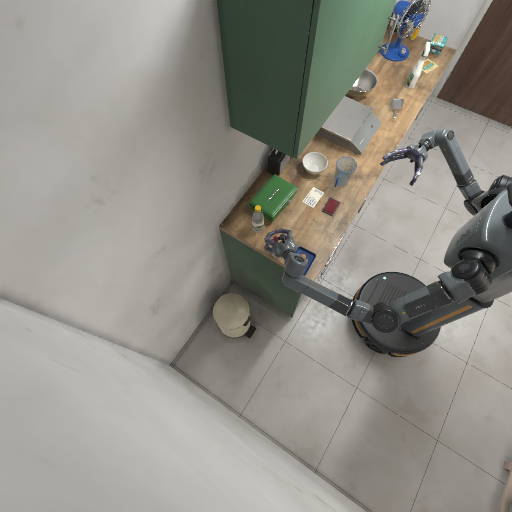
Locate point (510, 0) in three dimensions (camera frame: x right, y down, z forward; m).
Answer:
(2.027, -2.035, 2.604)

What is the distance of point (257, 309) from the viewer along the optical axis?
101.96 inches

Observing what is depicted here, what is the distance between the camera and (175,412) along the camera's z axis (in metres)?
0.98

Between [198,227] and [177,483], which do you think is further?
[198,227]

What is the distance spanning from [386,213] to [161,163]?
2343 mm

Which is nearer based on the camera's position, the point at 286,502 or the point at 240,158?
the point at 286,502

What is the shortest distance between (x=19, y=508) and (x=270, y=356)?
228.1 centimetres

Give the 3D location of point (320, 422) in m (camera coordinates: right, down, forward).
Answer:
(0.446, 1.151, 2.260)

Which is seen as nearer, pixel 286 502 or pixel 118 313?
pixel 286 502

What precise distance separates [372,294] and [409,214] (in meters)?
1.01

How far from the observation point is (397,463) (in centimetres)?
215.7

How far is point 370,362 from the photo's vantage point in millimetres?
2417

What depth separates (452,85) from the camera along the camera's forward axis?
10.924 ft

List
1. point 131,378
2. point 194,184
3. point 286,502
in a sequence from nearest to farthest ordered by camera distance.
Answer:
point 286,502, point 131,378, point 194,184

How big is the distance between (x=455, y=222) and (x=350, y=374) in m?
1.66

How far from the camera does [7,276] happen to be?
0.83 meters

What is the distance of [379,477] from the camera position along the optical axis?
212.7 centimetres

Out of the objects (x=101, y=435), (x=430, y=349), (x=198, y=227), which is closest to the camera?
(x=101, y=435)

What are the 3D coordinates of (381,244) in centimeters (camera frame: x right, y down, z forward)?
(107.9, -9.9, 280.9)

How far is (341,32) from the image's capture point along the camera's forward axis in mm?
1034

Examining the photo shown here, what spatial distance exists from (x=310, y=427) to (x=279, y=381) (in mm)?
360

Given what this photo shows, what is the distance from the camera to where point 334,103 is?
138.8cm

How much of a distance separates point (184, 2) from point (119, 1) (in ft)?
0.72
